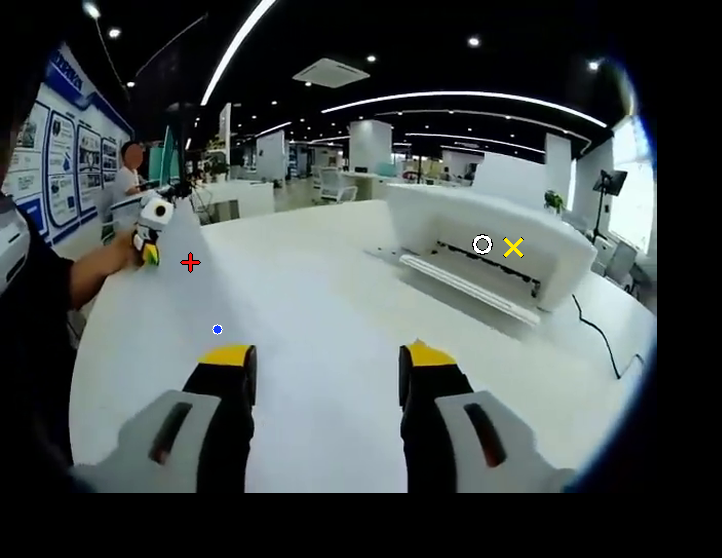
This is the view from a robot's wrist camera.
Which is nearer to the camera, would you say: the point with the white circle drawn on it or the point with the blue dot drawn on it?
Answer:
the point with the blue dot drawn on it
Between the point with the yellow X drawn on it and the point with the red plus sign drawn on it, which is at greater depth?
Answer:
the point with the red plus sign drawn on it
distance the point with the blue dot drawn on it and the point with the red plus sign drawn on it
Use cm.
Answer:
23.6 centimeters
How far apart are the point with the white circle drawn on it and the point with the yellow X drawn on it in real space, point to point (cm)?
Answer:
6.6 centimeters
